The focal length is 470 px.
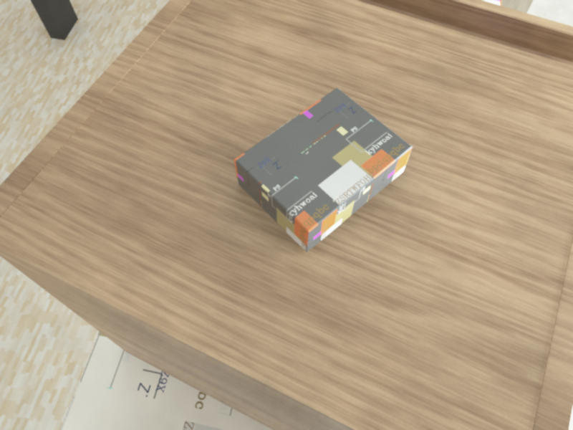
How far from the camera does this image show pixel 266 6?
0.409m

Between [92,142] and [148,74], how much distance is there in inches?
2.90

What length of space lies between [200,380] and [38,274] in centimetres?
18.9

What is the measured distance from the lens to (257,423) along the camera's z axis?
1.829 ft

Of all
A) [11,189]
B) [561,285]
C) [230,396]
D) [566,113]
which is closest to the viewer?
[561,285]

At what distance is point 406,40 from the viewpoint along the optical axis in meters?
0.389

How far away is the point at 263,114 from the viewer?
35.0cm

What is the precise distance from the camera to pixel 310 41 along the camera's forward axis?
1.273 ft

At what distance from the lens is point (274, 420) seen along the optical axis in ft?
1.406

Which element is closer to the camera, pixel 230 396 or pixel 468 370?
pixel 468 370

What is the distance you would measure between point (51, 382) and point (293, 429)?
3.152ft

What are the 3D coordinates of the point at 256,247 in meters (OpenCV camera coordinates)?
(-0.019, 0.021, 0.298)

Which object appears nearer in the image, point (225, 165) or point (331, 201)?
point (331, 201)

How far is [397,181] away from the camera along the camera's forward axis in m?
0.322

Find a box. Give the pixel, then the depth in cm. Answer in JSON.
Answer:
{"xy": [321, 167], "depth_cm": 29.2}

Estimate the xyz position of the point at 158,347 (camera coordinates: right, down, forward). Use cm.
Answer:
(-9.7, 10.1, 35.8)

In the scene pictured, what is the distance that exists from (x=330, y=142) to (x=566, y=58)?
290mm

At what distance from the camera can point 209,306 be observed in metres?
0.279
